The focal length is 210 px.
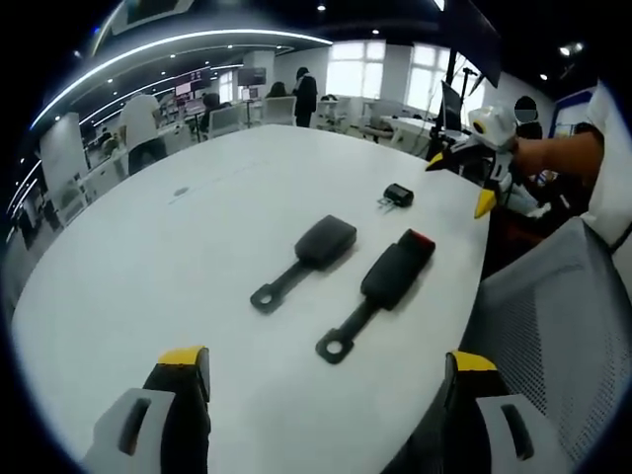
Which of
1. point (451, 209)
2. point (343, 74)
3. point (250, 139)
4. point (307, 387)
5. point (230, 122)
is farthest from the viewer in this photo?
point (343, 74)

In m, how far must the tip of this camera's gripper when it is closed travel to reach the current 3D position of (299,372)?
0.07

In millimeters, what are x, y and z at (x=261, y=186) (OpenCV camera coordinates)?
(-127, -129, 397)

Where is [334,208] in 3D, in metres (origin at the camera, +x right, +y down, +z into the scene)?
(0.018, -0.070, 0.348)

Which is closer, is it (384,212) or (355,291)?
(355,291)

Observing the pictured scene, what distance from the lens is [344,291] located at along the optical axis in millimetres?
231

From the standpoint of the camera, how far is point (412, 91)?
2990 millimetres

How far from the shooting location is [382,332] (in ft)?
0.64

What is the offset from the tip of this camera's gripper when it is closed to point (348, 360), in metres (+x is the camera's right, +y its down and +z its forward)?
(0.019, 0.044, 0.058)

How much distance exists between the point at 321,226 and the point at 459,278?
0.689ft

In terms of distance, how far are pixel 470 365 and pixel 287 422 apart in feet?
0.47

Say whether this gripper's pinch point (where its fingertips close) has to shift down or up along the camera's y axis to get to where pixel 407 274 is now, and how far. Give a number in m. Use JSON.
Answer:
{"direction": "up", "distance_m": 0.032}

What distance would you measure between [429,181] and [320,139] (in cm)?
42.5

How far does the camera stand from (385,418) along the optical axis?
5.20 inches

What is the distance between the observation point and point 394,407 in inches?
5.48

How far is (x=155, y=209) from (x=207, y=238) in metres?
0.20

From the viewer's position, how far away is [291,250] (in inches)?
10.72

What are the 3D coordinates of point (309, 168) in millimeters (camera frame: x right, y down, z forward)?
(-34, -196, 476)

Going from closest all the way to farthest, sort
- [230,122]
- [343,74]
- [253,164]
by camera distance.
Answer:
[253,164] → [230,122] → [343,74]

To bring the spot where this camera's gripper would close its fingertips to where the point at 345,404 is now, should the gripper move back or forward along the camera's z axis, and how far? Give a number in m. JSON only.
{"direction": "forward", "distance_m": 0.027}

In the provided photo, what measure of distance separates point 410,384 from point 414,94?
4622mm

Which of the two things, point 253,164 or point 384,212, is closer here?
point 384,212

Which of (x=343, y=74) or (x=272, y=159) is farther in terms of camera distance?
(x=343, y=74)

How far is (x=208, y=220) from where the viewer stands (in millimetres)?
305

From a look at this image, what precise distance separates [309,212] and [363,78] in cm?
468.0

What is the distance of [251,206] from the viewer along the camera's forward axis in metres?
0.34

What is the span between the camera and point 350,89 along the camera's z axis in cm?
355.1
